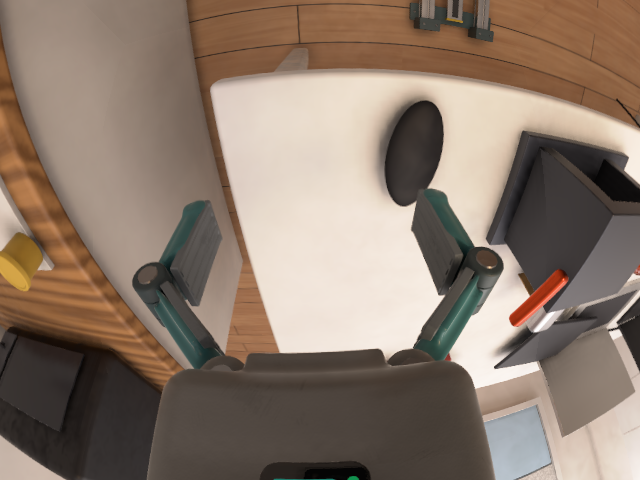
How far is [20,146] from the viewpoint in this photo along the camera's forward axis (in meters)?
0.20

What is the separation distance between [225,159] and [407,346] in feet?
1.52

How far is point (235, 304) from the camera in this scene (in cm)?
164.6

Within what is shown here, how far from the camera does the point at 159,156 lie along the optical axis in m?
0.62

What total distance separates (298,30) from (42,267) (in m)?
0.90

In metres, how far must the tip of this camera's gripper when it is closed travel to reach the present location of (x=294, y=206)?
0.16

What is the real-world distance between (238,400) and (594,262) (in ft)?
0.97

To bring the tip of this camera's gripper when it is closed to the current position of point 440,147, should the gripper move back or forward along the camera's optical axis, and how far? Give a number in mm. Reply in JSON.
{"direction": "forward", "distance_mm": 99}

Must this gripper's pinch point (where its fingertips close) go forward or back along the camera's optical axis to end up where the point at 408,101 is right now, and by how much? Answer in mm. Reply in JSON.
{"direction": "forward", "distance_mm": 85}

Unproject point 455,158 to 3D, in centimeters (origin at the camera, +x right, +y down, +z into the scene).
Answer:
(13.4, -8.1, 25.7)

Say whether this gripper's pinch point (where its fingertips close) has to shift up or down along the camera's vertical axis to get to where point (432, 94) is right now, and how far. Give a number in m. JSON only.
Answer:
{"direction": "up", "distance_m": 0.113}

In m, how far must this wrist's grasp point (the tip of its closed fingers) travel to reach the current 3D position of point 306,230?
0.18

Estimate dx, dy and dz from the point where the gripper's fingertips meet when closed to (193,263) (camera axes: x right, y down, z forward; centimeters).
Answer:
(-4.8, 2.2, -2.8)

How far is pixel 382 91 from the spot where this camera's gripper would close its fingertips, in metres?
0.15

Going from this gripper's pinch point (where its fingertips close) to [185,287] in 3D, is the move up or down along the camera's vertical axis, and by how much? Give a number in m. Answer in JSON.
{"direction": "down", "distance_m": 0.031}

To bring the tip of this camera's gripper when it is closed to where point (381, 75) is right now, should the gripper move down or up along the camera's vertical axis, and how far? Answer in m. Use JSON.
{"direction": "up", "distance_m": 0.122}

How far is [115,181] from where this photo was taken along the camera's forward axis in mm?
451

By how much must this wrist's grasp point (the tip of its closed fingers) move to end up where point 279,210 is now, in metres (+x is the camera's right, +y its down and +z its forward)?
(-0.039, -0.018, 0.160)

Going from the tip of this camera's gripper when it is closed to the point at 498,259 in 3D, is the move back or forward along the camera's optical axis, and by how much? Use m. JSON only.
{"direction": "back", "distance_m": 0.046}

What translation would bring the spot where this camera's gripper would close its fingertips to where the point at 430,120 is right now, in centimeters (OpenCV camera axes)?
(9.4, -8.6, 7.7)
